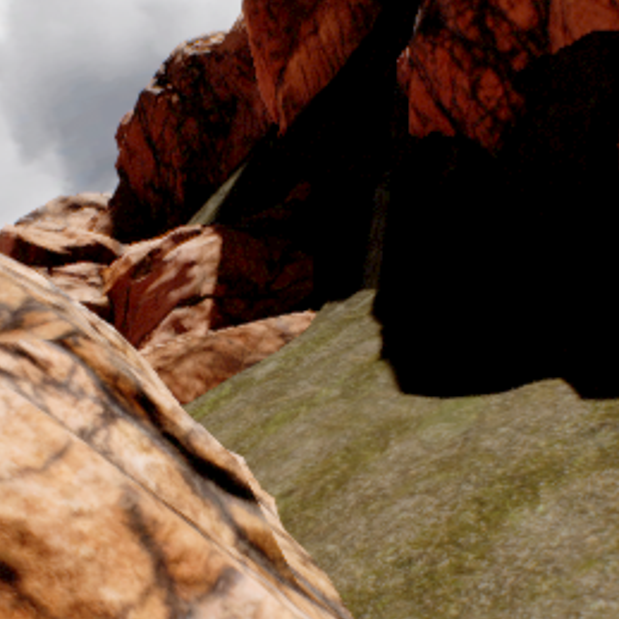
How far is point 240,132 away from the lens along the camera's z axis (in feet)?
164

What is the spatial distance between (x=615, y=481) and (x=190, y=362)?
1175 centimetres

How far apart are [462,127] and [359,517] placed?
11.1m

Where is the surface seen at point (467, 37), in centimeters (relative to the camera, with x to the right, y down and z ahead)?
(327, -575, 1725)

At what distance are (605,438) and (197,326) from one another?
15.1 meters

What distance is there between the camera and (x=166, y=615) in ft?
16.3

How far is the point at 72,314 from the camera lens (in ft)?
26.9

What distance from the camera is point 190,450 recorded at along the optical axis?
7332 mm

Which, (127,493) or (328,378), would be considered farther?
(328,378)

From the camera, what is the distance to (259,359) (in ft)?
61.4

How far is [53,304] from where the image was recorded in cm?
803

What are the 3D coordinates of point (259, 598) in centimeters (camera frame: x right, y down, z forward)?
(-39, 215, 549)

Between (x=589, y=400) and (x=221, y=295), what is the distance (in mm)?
14777

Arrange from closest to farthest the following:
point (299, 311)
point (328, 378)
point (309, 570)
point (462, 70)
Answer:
point (309, 570), point (328, 378), point (462, 70), point (299, 311)

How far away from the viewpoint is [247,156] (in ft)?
145

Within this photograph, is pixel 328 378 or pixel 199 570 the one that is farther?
pixel 328 378

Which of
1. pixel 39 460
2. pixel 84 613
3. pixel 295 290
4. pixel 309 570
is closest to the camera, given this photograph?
pixel 84 613

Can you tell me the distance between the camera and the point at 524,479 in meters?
9.36

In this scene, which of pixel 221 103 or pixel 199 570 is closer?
pixel 199 570

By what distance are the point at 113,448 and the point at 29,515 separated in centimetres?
154

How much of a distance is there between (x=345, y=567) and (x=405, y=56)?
15867 millimetres

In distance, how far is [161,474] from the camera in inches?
263

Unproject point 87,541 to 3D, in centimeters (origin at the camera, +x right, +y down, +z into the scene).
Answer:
(-154, 160, 503)
